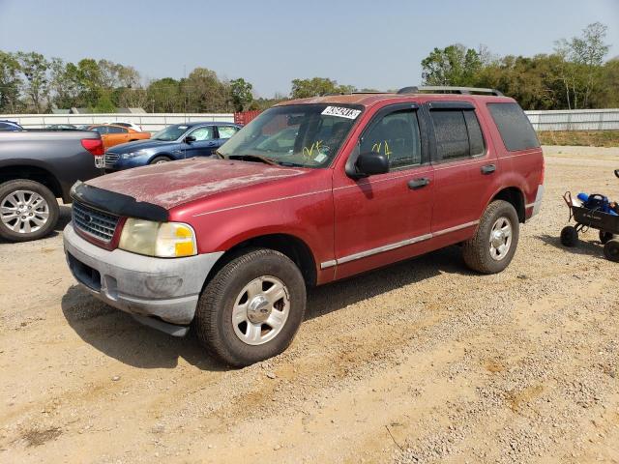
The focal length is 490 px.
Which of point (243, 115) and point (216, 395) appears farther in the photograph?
point (243, 115)

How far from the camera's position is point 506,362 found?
3.54 meters

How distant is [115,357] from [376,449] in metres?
2.01

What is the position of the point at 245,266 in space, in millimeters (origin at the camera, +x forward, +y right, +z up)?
(3211, -419, -224)

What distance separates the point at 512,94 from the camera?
51.3 metres

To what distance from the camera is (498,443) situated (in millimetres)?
2705

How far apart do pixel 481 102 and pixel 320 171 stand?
7.82ft

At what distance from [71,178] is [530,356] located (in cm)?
594

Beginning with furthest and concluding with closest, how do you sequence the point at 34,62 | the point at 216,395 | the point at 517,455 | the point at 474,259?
the point at 34,62, the point at 474,259, the point at 216,395, the point at 517,455

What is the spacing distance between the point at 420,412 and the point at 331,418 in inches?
21.5

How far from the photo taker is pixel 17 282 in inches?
199

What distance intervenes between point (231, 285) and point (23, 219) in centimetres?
470

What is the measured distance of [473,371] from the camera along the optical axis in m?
3.41

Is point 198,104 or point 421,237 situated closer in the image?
point 421,237

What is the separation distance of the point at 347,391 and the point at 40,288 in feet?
11.2

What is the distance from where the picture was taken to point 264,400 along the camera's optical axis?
10.1 ft

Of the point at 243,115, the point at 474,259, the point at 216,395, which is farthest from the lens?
the point at 243,115

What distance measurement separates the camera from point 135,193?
331cm

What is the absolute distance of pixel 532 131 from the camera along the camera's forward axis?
220 inches

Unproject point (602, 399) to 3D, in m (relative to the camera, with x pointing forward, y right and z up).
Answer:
(3.09, 1.84, -1.05)

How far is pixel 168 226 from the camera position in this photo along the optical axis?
2.98 meters

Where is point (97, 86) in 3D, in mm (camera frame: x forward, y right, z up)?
(76500, -32983, 22614)

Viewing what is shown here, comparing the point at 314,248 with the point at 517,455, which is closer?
the point at 517,455
